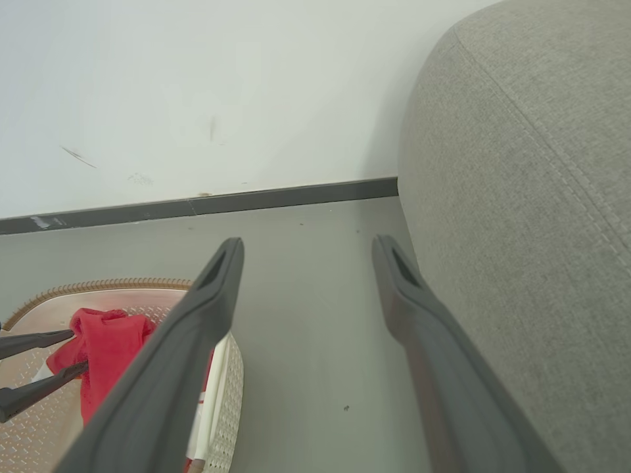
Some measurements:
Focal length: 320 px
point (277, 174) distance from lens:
58 centimeters
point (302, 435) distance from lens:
40 centimeters
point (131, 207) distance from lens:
63 centimeters
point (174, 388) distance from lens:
6 centimeters
